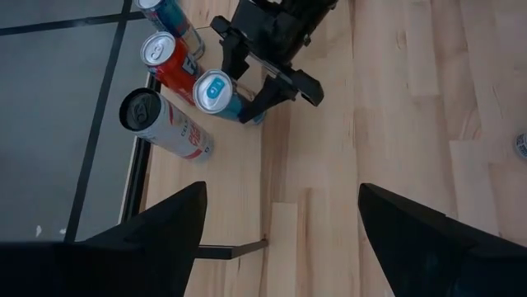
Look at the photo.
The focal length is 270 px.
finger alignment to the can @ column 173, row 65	141 mm left / 41 mm up
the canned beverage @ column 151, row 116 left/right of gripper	Left
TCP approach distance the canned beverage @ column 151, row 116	203 mm
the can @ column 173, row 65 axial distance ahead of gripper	297 mm
